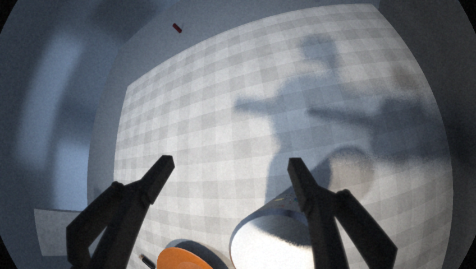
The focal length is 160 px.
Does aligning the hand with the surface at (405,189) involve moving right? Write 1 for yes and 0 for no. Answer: 1
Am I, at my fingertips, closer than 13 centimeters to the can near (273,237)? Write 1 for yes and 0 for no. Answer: 1
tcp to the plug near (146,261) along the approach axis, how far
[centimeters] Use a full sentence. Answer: Only counting the approach direction, the plug near (146,261) is forward of the fingertip plane by 0.8 centimeters.
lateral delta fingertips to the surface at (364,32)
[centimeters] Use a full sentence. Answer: Measured sideways from the fingers, the position of the surface at (364,32) is 23.9 centimeters right.
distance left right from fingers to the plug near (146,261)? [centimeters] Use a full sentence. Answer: The lateral offset of the plug near (146,261) from the gripper fingertips is 20.7 centimeters left.
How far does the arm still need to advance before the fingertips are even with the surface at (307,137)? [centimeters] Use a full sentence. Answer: Projected onto the approach axis, the distance from the fingertips to the surface at (307,137) comes to 10.2 centimeters.
